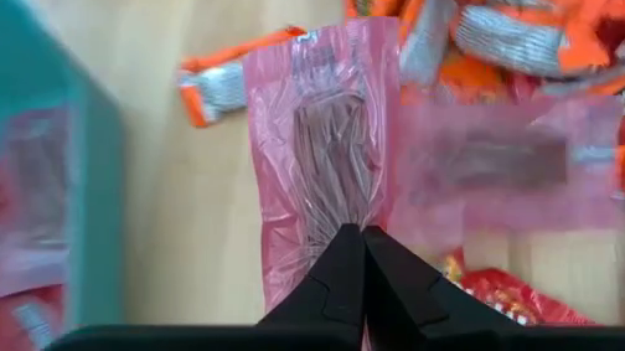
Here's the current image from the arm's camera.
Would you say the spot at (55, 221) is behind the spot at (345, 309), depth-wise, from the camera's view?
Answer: Yes.
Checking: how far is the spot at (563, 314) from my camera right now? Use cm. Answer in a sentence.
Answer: The distance between the lens and the spot at (563, 314) is 17.0 centimeters.
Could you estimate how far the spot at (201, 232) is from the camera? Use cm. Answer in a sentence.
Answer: The distance from the camera to the spot at (201, 232) is 21.4 centimeters.
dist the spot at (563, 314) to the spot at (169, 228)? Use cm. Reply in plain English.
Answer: Straight-line distance, the spot at (563, 314) to the spot at (169, 228): 19.5 centimeters.
